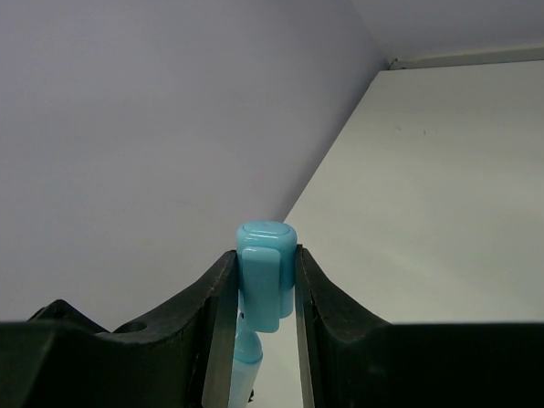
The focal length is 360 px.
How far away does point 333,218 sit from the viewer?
598 millimetres

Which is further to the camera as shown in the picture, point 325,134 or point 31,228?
point 325,134

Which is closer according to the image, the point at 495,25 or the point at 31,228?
the point at 31,228

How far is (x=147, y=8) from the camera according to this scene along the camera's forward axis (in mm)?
504

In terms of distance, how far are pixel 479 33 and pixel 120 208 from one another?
0.62m

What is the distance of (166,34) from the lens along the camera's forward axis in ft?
1.72

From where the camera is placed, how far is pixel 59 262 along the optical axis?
1.689ft

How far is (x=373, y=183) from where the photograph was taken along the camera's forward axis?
579 mm

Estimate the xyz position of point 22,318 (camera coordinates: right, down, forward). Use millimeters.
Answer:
(-348, 159, 503)

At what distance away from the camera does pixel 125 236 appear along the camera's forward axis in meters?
0.56

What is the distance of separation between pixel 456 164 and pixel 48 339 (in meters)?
0.54

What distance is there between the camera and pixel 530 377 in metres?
0.03

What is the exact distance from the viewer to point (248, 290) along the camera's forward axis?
0.14 m

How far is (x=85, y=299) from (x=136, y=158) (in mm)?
227

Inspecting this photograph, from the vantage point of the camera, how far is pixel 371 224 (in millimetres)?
539

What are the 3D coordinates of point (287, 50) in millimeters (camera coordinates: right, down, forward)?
(28, -267, 633)

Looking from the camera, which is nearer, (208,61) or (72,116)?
(72,116)

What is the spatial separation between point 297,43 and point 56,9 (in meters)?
0.36

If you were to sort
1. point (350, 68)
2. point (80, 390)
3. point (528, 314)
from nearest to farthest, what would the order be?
1. point (80, 390)
2. point (528, 314)
3. point (350, 68)

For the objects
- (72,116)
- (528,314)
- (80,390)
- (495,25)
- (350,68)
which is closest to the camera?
(80,390)

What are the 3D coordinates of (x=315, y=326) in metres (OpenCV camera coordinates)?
(0.009, 0.026, 0.076)

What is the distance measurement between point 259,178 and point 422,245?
309 millimetres

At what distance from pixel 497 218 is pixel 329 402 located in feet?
1.44
